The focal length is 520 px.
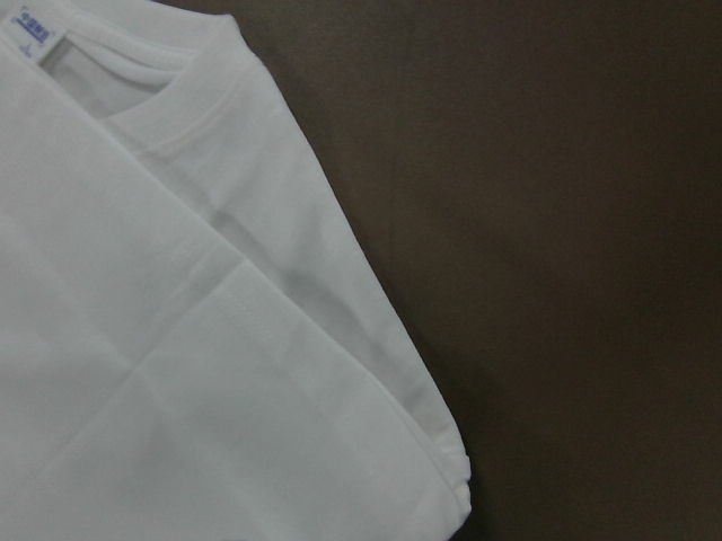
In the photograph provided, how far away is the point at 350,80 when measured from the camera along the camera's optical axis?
0.693 ft

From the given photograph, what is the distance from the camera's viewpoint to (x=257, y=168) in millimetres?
215

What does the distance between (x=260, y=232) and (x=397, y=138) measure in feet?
0.22

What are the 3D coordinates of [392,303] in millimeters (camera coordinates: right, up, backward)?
(11, -14, -202)

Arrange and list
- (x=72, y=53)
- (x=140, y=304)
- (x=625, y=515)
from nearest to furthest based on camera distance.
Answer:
(x=625, y=515), (x=140, y=304), (x=72, y=53)

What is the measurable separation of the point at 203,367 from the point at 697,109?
20.7 centimetres

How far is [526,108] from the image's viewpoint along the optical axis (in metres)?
0.20

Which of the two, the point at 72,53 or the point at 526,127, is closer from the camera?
the point at 526,127

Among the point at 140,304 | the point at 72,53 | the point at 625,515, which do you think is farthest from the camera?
the point at 72,53

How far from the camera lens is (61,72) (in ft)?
0.79

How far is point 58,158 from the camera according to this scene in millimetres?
236

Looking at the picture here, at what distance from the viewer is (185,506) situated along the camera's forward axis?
0.677 ft

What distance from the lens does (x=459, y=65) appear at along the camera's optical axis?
203mm

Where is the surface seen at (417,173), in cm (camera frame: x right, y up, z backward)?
(2.2, 3.7, -20.3)

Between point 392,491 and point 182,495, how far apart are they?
0.09m

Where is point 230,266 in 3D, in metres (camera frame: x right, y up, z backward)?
(-0.053, 0.001, -0.212)

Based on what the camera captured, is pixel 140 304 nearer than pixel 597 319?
No

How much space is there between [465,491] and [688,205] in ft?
0.42

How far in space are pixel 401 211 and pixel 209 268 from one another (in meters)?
0.08

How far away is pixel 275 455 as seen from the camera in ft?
0.65

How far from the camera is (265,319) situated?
0.20 meters

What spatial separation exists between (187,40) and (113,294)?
11.5 cm
